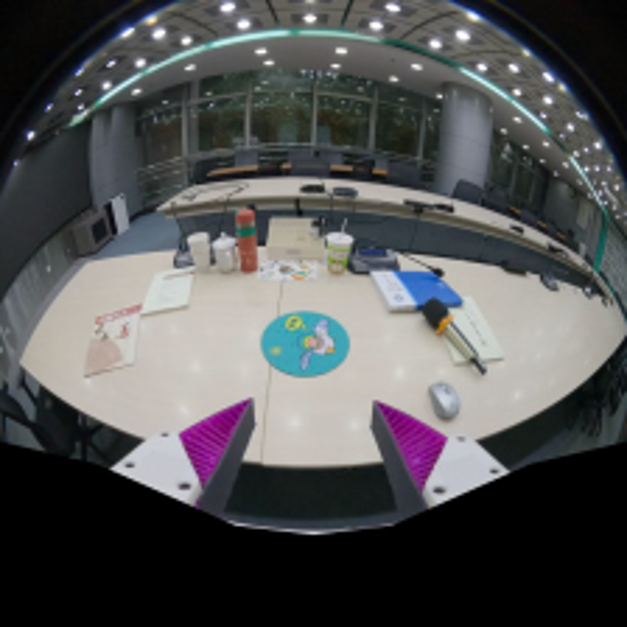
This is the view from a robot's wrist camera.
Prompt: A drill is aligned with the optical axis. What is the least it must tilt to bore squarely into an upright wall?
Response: 41°

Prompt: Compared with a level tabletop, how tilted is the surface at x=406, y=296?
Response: 1°

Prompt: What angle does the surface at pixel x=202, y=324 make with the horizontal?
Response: 0°

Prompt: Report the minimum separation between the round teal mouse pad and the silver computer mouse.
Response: 0.22 m

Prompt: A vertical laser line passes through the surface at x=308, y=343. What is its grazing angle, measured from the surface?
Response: 89°

